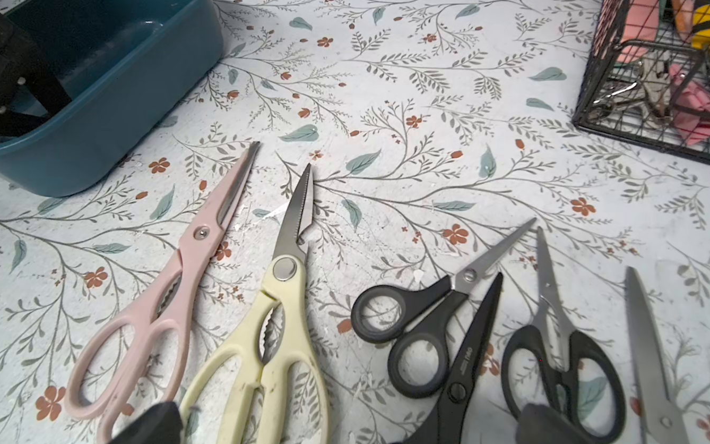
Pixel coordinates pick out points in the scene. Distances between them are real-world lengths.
How far from point (x=446, y=307) is point (x=564, y=97)? Round it. Tell me briefly.
Roughly 0.21 m in a straight line.
I want to know how far point (x=401, y=297) is from point (x=106, y=33). Round it. Tell me briefly.
0.42 m
Looking at this photo, what's the depth of point (x=430, y=413)? Round it. Tell me briefly.
Around 0.19 m.
